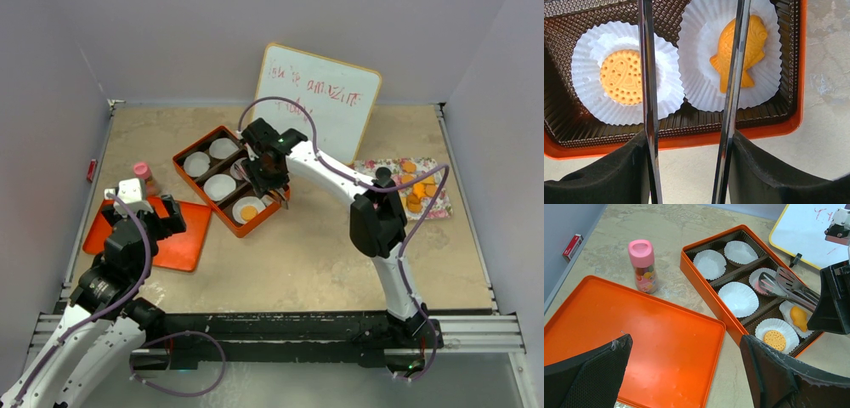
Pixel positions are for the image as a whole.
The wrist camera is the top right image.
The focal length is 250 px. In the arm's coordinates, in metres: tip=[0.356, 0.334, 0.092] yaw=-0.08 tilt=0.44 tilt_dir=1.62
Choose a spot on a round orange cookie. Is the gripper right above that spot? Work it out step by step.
Round orange cookie: at (623, 77)
Going straight down, the gripper lands at: (694, 93)
Offset right in the image ≈ -0.059 m
Offset up in the image ≈ 0.010 m
Image right, in the arm's axes = (cos(yaw), sin(yaw)) = (cos(-0.08), sin(-0.08)) = (0.997, -0.080)
Image up, in the arm's axes = (-sin(yaw), cos(yaw)) = (0.080, 0.997)
Move = offset right × image right + offset up × image up = -0.059 × (0.997, -0.080) + 0.010 × (0.080, 0.997) = (-0.058, 0.015) m
New position = tip + move = (0.356, 0.334) + (-0.058, 0.015) = (0.298, 0.349) m
Length of the move = √((-0.058)² + 0.015²) = 0.060 m
Lined up (within 0.02 m)? 0.060 ≥ 0.02, so no
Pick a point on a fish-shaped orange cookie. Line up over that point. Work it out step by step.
Fish-shaped orange cookie: at (753, 48)
Going straight down, the gripper lands at: (694, 93)
Offset right in the image ≈ 0.044 m
Offset up in the image ≈ 0.038 m
Image right, in the arm's axes = (cos(yaw), sin(yaw)) = (cos(-0.08), sin(-0.08)) = (0.997, -0.080)
Image up, in the arm's axes = (-sin(yaw), cos(yaw)) = (0.080, 0.997)
Move = offset right × image right + offset up × image up = 0.044 × (0.997, -0.080) + 0.038 × (0.080, 0.997) = (0.047, 0.034) m
New position = tip + move = (0.356, 0.334) + (0.047, 0.034) = (0.403, 0.368) m
Length of the move = √(0.047² + 0.034²) = 0.058 m
Lined up before the move (within 0.02 m)? 0.058 ≥ 0.02, so no
